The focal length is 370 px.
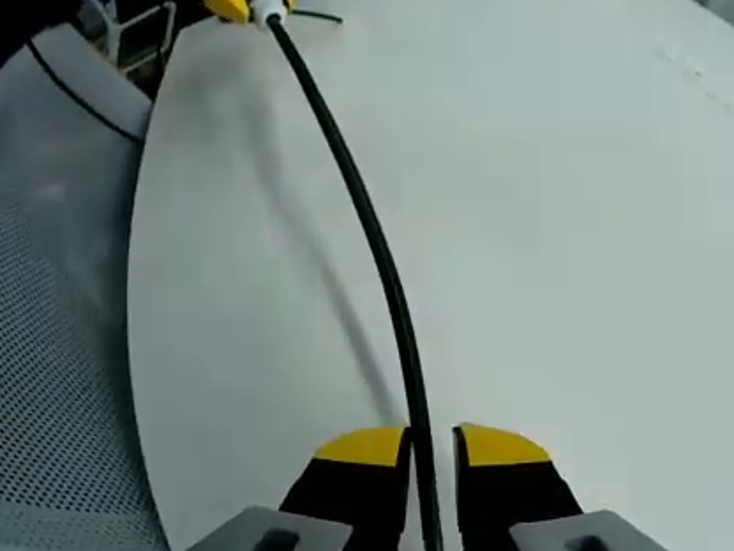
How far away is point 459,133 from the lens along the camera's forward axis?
0.775 ft

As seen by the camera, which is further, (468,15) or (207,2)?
(468,15)

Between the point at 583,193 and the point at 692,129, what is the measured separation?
0.173m

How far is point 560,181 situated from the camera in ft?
0.667

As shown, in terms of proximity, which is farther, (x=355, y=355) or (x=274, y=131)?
(x=274, y=131)

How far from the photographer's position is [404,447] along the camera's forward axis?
8.9 cm

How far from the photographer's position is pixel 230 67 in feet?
1.139

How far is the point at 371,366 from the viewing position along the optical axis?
0.164 meters

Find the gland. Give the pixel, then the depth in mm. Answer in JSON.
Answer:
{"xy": [262, 15], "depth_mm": 170}

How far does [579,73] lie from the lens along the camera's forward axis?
270 mm

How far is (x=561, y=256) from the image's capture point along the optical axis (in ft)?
0.580

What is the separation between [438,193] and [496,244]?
0.047 meters

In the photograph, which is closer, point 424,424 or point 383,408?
point 424,424

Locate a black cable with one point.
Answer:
(371,230)

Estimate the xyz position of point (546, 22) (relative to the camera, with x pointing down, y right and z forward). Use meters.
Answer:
(-0.308, 0.210, 0.340)

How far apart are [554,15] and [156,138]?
0.493 m

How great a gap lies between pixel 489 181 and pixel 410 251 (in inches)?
2.73

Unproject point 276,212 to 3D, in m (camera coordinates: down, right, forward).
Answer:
(-0.037, -0.055, 0.219)

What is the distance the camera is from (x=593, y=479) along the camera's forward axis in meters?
0.120
